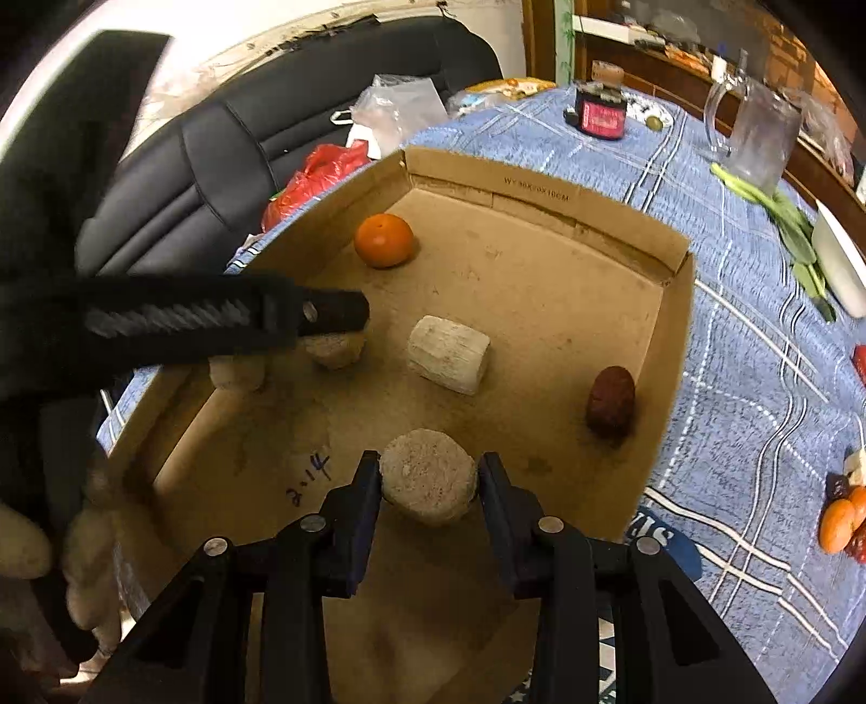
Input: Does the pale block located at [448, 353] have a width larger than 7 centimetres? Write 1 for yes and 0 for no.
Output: 0
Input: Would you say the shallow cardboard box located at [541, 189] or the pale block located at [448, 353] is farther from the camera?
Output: shallow cardboard box
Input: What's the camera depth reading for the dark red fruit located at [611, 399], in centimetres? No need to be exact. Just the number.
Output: 12
